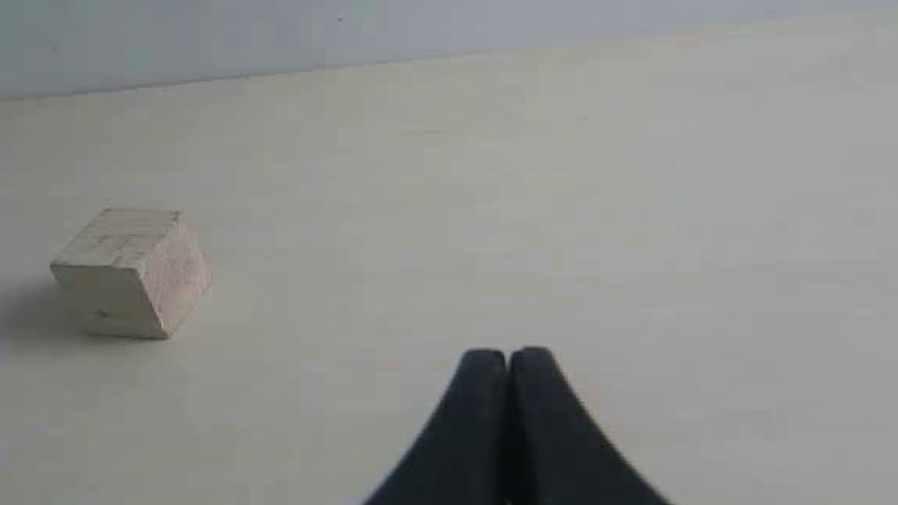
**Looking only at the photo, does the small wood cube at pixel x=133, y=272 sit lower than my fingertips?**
no

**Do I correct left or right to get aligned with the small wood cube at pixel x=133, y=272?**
left

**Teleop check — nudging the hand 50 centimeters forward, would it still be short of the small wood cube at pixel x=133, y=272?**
no

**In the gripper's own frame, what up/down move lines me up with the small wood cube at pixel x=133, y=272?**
down 9.6 centimeters

